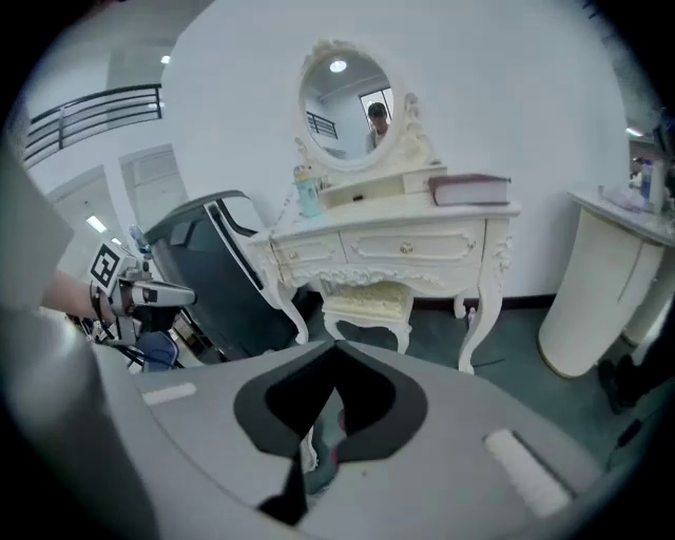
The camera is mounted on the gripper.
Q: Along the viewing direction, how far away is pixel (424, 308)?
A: 89.9 cm
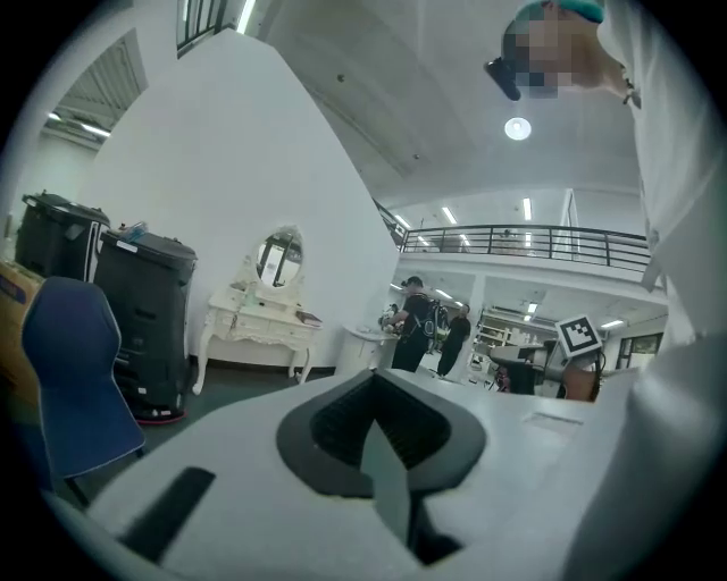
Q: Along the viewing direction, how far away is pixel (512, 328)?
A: 288.3 cm
